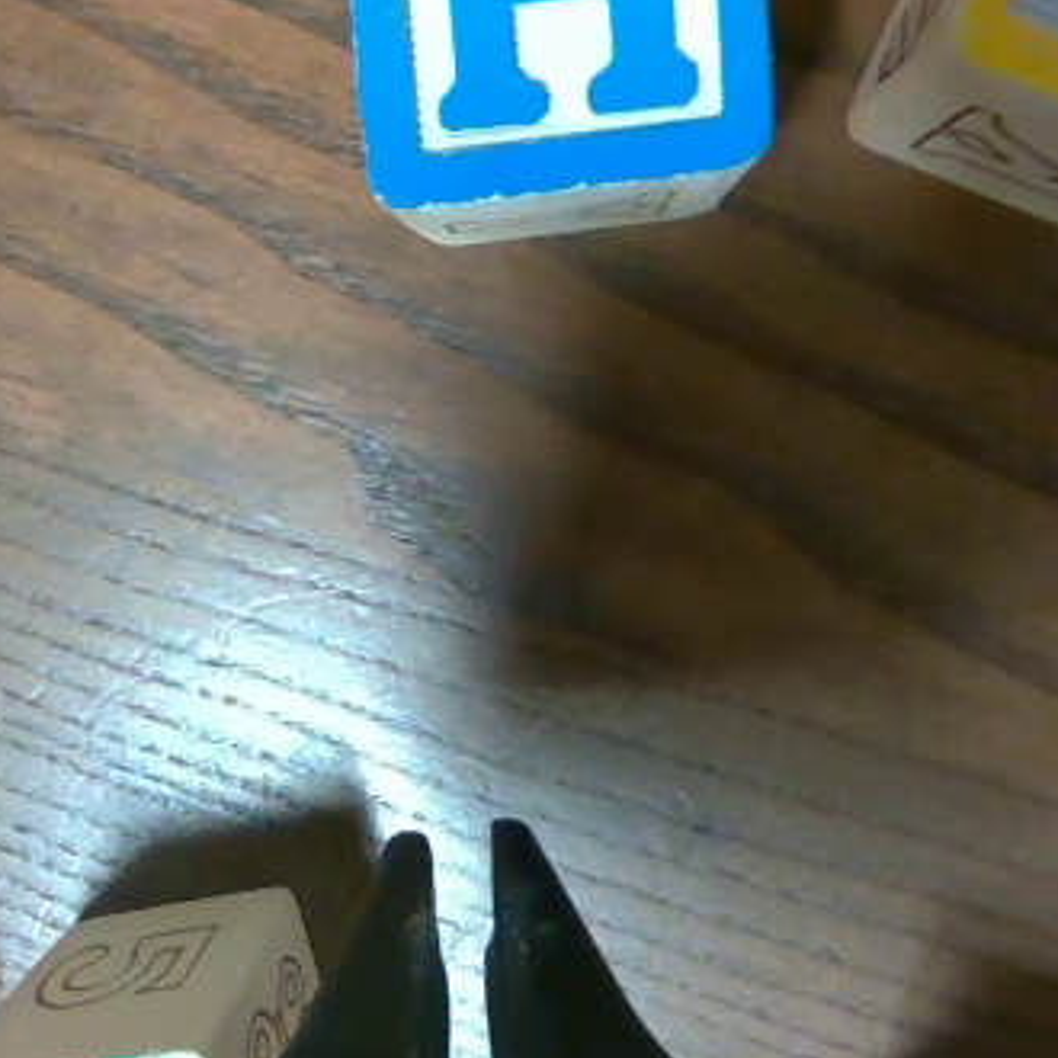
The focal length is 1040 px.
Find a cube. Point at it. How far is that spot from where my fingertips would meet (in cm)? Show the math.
Where the fingertips would meet: pixel (430, 919), depth ≈ 9.5 cm
Cube: pixel (559, 78), depth ≈ 7.6 cm
Ahead = object depth - fingertip depth = 7.6 - 9.5 = -1.9 cm
Right of the fingertips ≈ 0.9 cm
Down from the fingertips ≈ -6.9 cm
Total distance = √(ahead² + right² + down²) = √((-1.9)² + 0.9² + (-6.9)²) = 7.2 cm
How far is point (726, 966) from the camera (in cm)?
11.8
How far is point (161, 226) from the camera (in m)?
0.113
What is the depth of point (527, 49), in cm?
7.6
